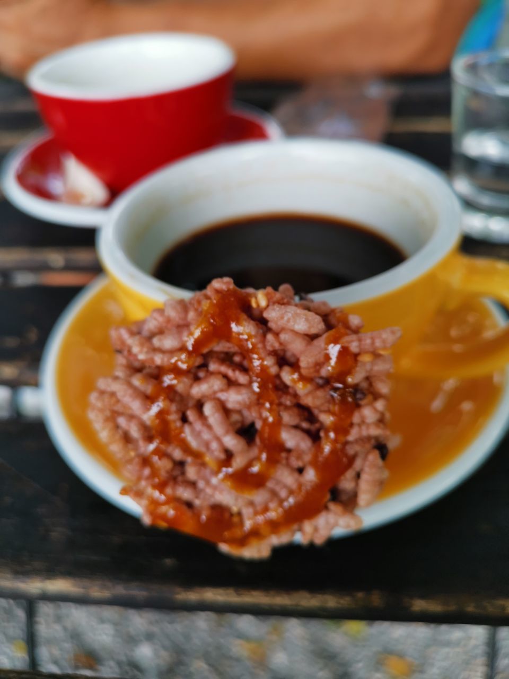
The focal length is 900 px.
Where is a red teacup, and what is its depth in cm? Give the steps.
Pixel: (134, 99)
Opposite edges: (41, 114), (230, 87)
Size in the image = √((230 - 41)² + (114 - 87)²) = 191 px
Real size ≈ 7.8 cm
Distance from the camera = focal length · real size / size in the image = 900 · 7.8 / 191 = 36.8 cm
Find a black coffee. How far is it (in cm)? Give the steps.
Pixel: (278, 253)
Opposite edges: (160, 259), (400, 251)
Size in the image = √((400 - 160)² + (259 - 251)²) = 240 px
Real size ≈ 7.9 cm
Distance from the camera = focal length · real size / size in the image = 900 · 7.9 / 240 = 29.6 cm
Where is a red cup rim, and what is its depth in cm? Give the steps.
Pixel: (135, 48)
Opposite edges: (25, 79), (235, 56)
Size in the image = √((235 - 25)² + (79 - 56)²) = 211 px
Real size ≈ 9.5 cm
Distance from the camera = focal length · real size / size in the image = 900 · 9.5 / 211 = 40.5 cm
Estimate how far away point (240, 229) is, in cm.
31.0
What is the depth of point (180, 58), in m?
0.418
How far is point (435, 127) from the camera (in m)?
0.441
